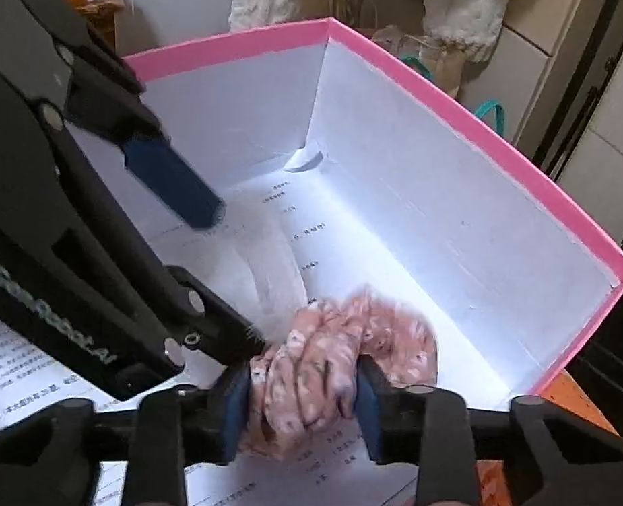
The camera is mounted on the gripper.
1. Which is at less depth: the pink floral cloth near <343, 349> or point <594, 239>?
The pink floral cloth near <343, 349>
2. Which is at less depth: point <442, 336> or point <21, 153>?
Point <21, 153>
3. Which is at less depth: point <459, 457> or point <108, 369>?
Point <459, 457>
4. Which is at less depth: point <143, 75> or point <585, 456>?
Point <585, 456>
